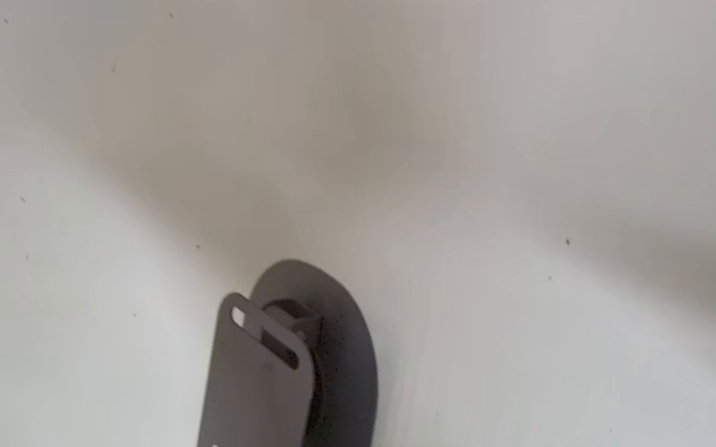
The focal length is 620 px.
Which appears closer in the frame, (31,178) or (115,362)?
(115,362)

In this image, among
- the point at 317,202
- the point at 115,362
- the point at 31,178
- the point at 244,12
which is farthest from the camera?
the point at 31,178

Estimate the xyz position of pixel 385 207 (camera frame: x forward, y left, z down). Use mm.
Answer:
(193, -10, -4)

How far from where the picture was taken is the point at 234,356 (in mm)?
228

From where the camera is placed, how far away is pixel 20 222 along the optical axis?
505mm

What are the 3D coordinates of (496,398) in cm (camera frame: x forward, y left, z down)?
(15.9, -3.8, 4.4)

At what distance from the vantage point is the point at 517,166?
156 millimetres

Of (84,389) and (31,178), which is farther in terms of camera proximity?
(31,178)

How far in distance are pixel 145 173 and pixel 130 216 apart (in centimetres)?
2.7

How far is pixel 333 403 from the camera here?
0.210 m

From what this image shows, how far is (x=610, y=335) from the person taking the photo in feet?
0.447

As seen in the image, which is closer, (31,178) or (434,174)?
(434,174)

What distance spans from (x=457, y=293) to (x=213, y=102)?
15.3 centimetres

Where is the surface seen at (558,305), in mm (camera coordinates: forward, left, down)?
(147, -50, 19)

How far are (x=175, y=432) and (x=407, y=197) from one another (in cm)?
18.3

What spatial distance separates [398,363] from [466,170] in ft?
0.194

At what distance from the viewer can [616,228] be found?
0.447 feet

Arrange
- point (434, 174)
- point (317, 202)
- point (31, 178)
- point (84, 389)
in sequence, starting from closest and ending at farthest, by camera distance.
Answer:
point (434, 174), point (317, 202), point (84, 389), point (31, 178)

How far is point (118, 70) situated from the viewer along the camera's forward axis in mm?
360

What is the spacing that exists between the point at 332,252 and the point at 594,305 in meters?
0.096

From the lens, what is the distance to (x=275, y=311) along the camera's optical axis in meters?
0.215

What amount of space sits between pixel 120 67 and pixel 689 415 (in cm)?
32.6

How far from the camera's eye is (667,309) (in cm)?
12.7
